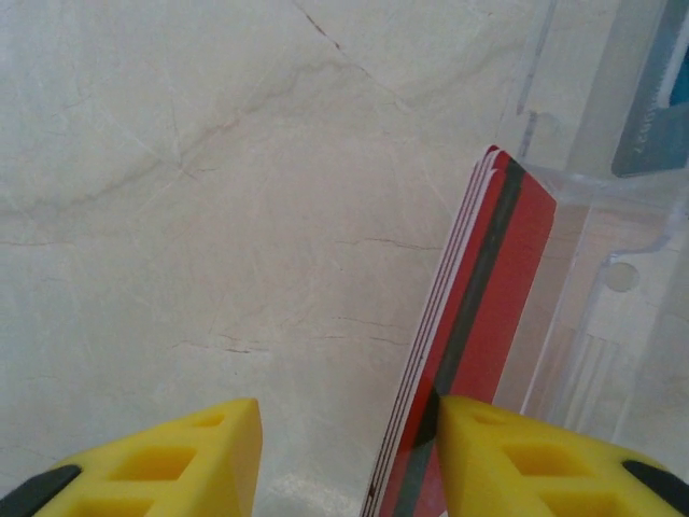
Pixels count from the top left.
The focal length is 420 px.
Input: Would the red credit cards at pixel x=475, y=323 be in the half of this photo touching the neighbouring image if the neighbour went on the right?
Output: Yes
Input: If the photo were cut along a vertical line running between the blue card at pixel x=657, y=97 and the red credit cards at pixel x=475, y=323, which piece would hold the red credit cards at pixel x=475, y=323, the left or right one?
Output: Left
Input: Treated as a south-up map, would the blue card at pixel x=657, y=97 lie to the north of the red credit cards at pixel x=475, y=323?
Output: No
Input: Taking min over x of the image's centre point and the blue card at pixel x=657, y=97, which would be picked, the object or the centre?
Output: The centre
